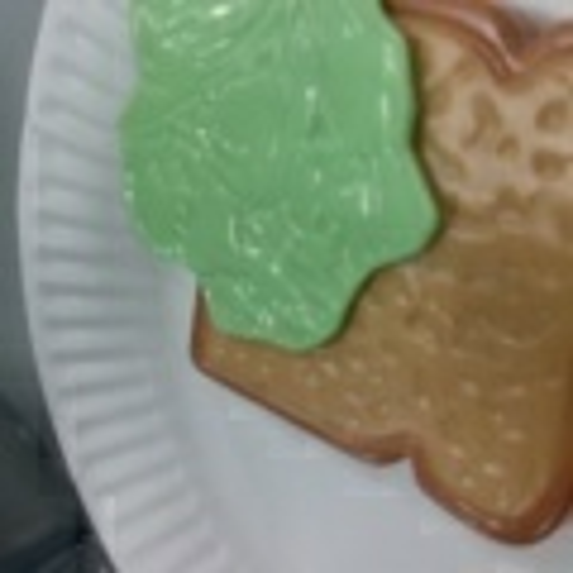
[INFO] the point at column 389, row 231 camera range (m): 0.12
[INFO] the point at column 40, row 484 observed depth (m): 0.23
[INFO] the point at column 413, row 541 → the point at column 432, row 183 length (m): 0.08
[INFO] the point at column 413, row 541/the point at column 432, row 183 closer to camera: point at column 432, row 183
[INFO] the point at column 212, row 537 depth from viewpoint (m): 0.18
